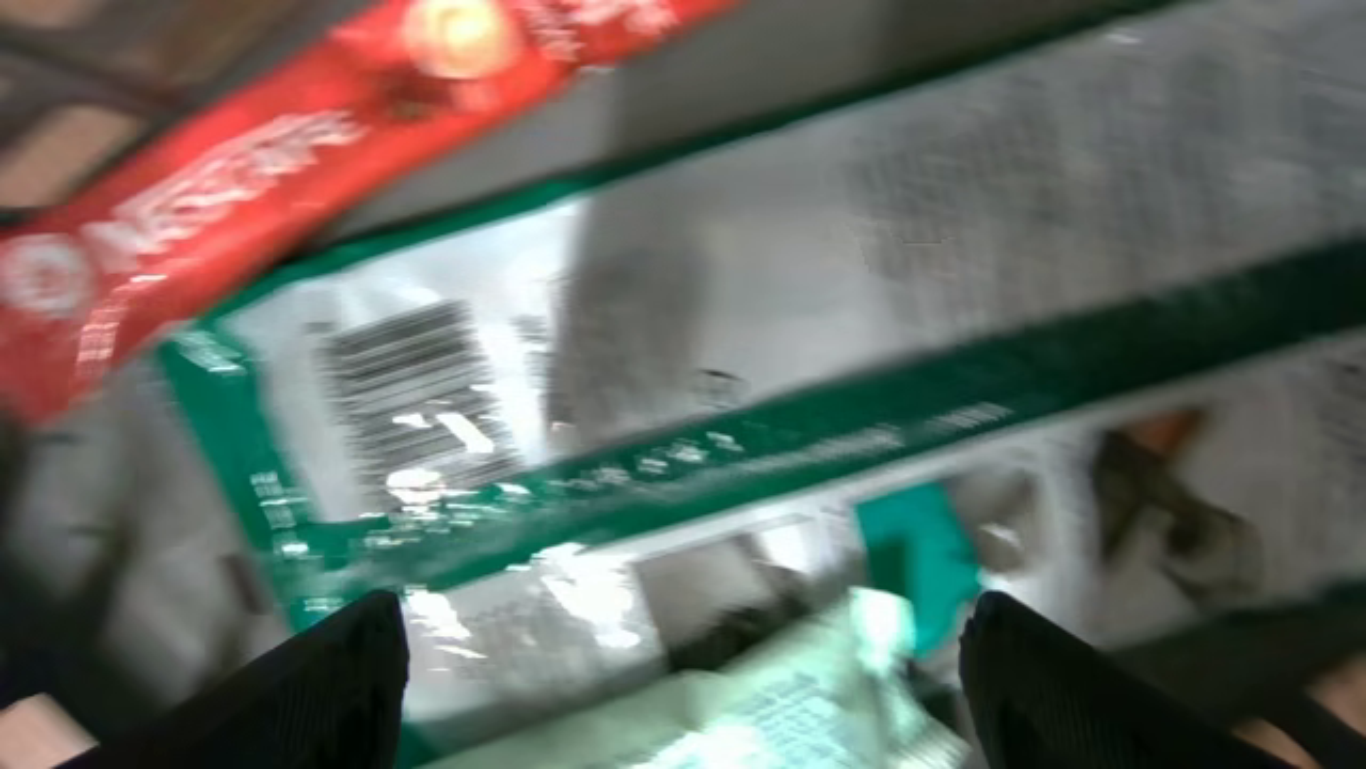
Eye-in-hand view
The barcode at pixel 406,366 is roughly 33 millimeters across.
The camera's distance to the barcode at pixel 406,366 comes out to 139 millimeters.
